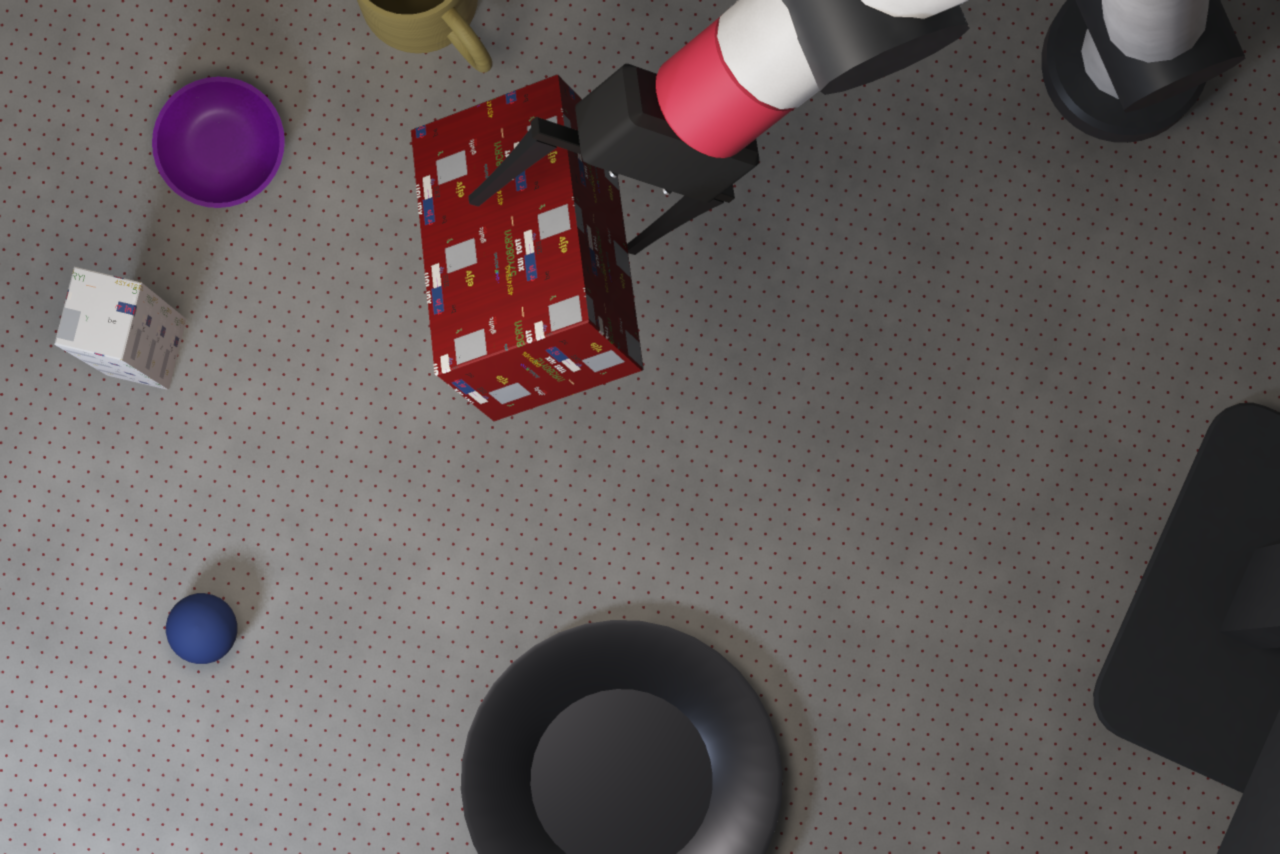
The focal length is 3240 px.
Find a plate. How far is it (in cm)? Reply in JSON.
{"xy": [621, 749], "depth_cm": 195.7}
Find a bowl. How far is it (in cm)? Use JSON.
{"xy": [218, 142], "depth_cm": 198.6}
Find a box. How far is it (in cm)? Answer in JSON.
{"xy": [120, 328], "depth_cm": 179.8}
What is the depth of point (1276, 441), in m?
1.966
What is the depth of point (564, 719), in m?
1.958
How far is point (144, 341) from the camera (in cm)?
185.4
